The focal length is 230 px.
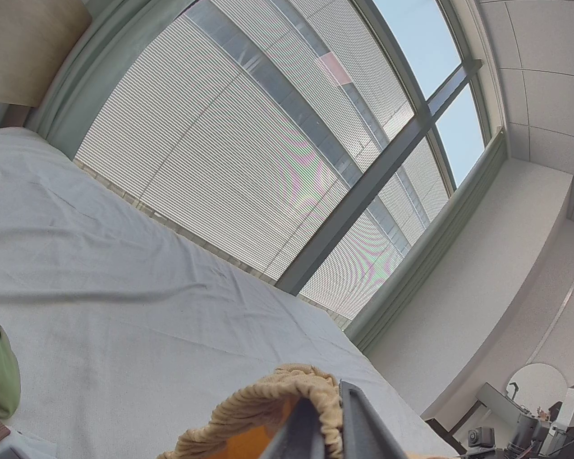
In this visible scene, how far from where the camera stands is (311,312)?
1354 mm

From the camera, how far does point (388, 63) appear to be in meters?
1.342

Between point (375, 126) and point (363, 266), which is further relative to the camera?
point (363, 266)

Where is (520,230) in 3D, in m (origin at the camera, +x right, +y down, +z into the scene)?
(2.138, -0.074, 1.519)

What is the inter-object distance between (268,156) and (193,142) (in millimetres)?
385

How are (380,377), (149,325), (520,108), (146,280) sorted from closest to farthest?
(149,325)
(146,280)
(380,377)
(520,108)

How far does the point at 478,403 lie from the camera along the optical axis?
1.308 m

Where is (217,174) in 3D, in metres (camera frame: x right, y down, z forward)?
(-0.353, -0.279, 1.178)

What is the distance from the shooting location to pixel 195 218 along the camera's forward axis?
1.192 m

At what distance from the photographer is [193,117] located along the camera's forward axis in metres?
1.039

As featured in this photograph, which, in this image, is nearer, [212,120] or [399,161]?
[212,120]

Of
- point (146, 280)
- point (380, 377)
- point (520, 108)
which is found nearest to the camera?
point (146, 280)

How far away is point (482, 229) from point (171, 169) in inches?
100.32

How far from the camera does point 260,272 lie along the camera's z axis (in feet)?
4.791

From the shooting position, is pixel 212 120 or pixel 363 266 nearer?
pixel 212 120

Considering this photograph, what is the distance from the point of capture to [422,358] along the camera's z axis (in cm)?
154.5

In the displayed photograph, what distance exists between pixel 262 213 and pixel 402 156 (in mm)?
1024

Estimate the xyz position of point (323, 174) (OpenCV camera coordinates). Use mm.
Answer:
(219, -342, 1437)

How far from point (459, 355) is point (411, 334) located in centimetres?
46.5

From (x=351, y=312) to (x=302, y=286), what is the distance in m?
0.627

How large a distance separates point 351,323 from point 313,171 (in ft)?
4.078

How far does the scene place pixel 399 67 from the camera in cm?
133.2

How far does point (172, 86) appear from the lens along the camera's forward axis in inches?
37.54
